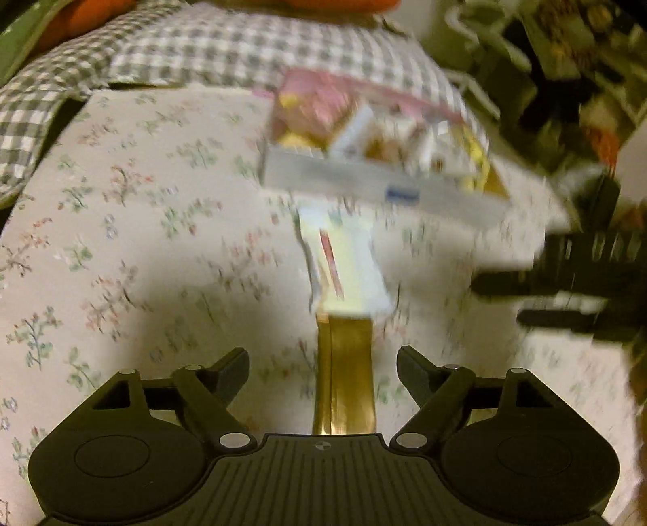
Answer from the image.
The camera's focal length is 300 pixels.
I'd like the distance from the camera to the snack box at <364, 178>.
~24.1 centimeters
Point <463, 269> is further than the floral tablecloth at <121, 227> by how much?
~6.3 centimeters
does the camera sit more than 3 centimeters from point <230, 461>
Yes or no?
yes
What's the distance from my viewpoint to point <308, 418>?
~17.0 centimeters
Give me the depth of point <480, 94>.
~134.9 centimeters
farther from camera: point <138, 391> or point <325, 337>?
point <325, 337>
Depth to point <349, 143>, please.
~22.0 centimeters
